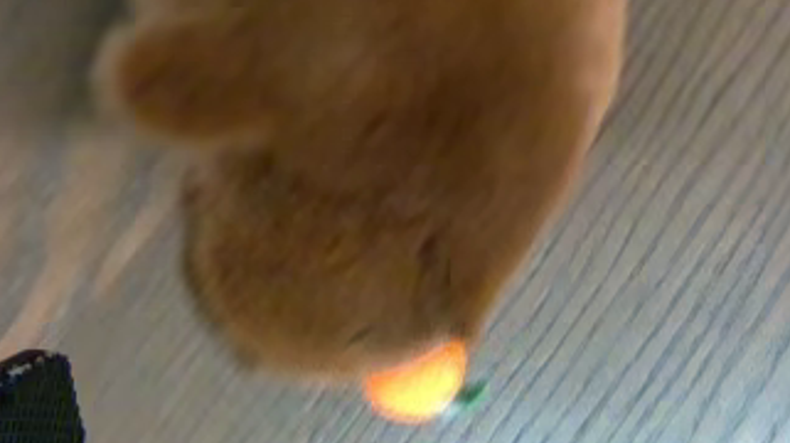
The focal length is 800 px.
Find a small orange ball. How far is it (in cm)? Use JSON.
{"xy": [409, 392], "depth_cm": 16.1}
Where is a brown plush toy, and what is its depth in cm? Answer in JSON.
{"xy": [365, 47], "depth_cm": 12.2}
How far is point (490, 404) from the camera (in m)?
0.19
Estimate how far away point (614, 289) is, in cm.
19.3
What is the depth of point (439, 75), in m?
0.12
